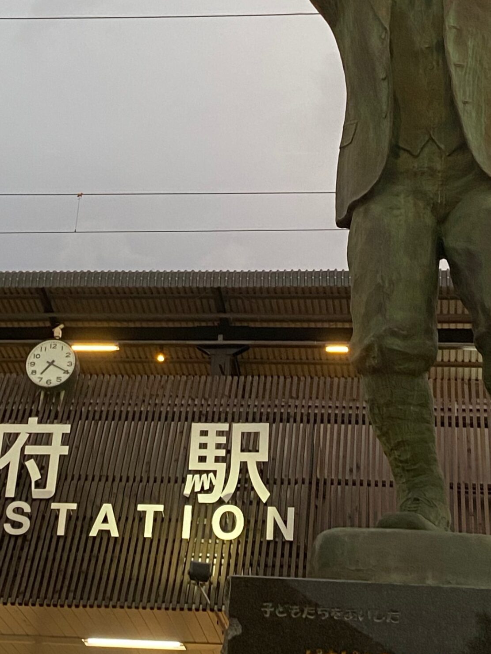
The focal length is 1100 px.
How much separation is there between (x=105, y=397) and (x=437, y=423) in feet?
10.4

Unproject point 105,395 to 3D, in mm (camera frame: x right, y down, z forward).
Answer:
(-1372, 667, 10793)

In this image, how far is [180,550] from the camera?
9.79m

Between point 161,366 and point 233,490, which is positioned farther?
point 161,366

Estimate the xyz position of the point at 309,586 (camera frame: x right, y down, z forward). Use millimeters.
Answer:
(126, 512, 2223)

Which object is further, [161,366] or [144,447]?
[161,366]

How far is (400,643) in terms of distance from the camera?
7.13 ft

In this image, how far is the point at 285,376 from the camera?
1202 centimetres

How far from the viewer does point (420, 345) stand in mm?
2654

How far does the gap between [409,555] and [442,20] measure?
1.38 meters

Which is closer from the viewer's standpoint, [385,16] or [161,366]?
[385,16]

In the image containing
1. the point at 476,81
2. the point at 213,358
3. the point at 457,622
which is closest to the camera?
the point at 457,622

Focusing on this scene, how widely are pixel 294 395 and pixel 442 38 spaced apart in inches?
329

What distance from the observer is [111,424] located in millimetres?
10542

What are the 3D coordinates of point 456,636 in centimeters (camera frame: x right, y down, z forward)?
(40, 59, 218)

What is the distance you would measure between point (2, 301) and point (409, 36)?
32.3 feet

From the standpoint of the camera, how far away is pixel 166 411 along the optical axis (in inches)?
416

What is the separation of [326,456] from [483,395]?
5.91 ft

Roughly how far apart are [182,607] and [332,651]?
748 cm

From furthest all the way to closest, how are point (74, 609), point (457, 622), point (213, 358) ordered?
point (213, 358) → point (74, 609) → point (457, 622)

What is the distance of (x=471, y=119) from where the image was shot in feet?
8.95

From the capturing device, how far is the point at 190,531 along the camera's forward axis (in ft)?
32.4

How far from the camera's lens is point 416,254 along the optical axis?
273cm
